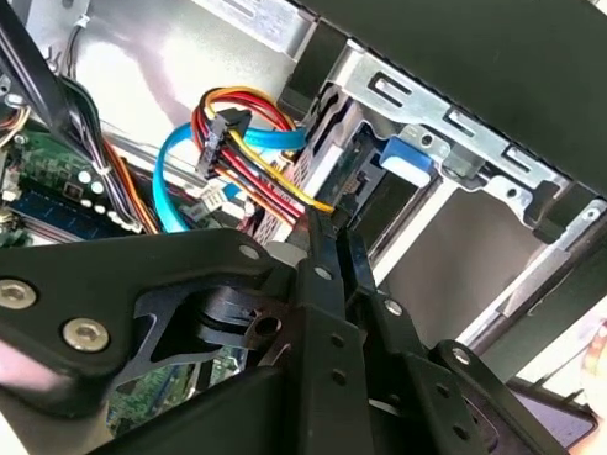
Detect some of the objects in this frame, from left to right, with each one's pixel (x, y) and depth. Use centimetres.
green circuit board: [42, 159], 30.8 cm
green circuit board: [135, 403], 43.6 cm
blue flat cable: [288, 141], 20.5 cm

